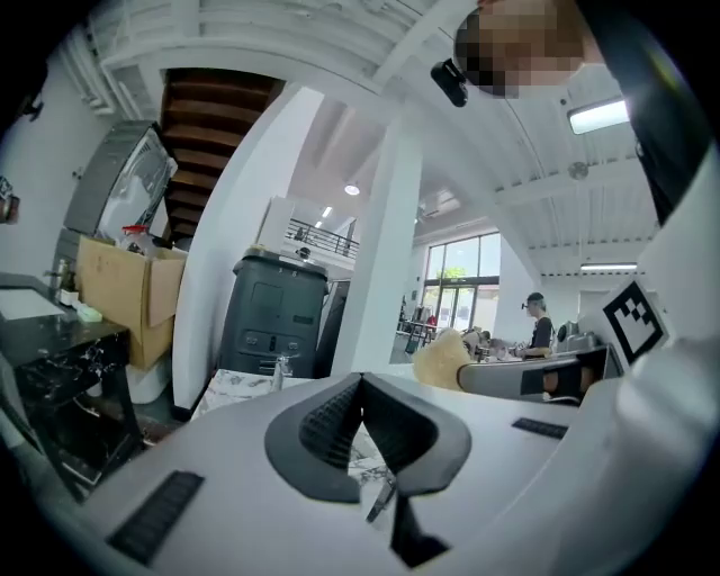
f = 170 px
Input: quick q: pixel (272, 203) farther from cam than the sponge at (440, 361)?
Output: yep
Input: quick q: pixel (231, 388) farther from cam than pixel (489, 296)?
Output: nope
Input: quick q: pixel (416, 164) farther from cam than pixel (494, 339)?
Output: nope
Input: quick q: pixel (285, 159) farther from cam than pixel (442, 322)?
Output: nope
